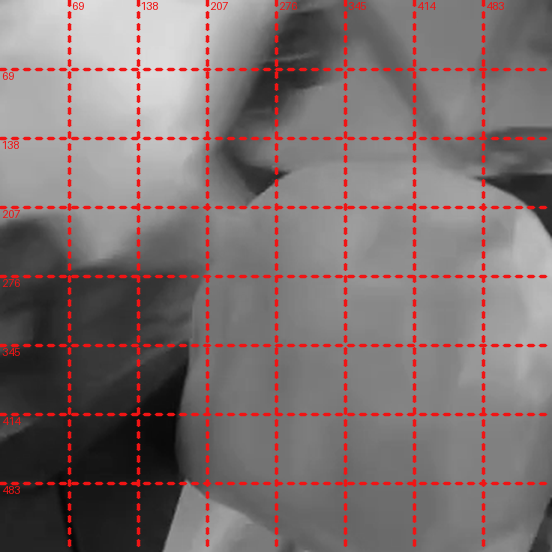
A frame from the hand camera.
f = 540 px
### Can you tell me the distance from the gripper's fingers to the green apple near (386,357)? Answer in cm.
3.5

